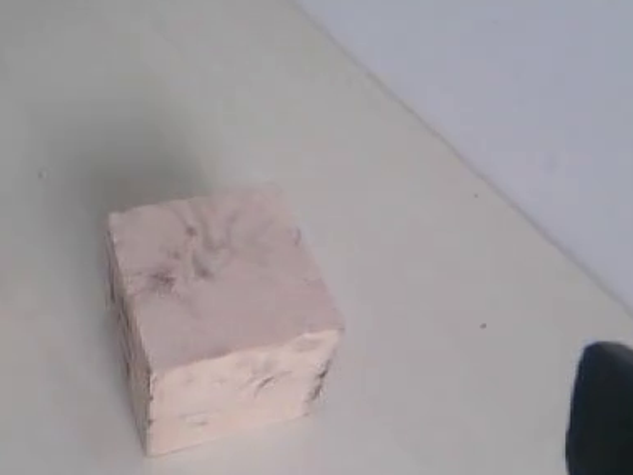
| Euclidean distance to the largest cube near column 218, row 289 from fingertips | 20.0 centimeters. |
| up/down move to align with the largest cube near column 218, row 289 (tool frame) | 8.3 centimeters down. |
